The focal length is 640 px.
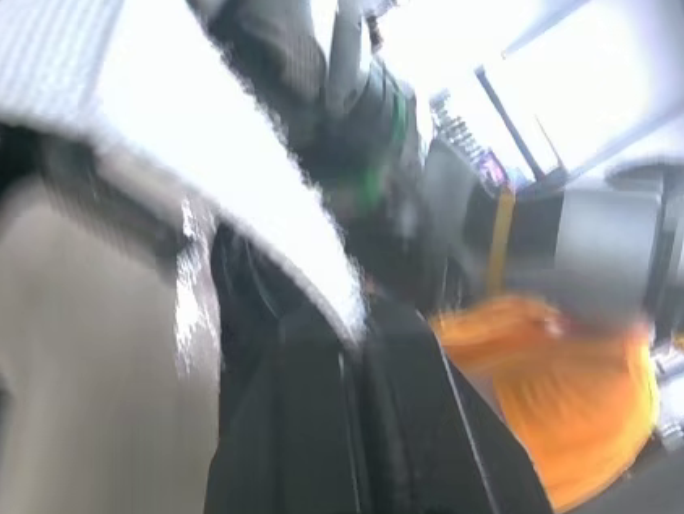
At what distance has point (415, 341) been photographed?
2.91 inches

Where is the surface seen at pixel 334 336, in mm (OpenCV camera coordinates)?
(-1, 9, 73)

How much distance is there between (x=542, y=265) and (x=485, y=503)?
27.9 cm

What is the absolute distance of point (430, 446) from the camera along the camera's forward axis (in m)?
0.061

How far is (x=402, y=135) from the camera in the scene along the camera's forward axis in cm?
28.4

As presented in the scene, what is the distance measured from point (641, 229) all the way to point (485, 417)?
26.6 centimetres

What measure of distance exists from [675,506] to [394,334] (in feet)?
0.838

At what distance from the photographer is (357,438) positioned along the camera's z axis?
6.4cm

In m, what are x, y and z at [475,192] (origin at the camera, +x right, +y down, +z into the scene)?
(0.066, -0.032, 0.329)

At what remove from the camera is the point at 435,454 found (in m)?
0.061

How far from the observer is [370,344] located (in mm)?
72

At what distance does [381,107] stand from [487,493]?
0.734 ft

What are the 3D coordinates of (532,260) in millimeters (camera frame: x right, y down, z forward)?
(94, 2, 325)

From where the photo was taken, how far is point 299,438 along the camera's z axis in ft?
0.200

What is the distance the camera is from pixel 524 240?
0.325 metres

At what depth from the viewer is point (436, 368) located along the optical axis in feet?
0.231
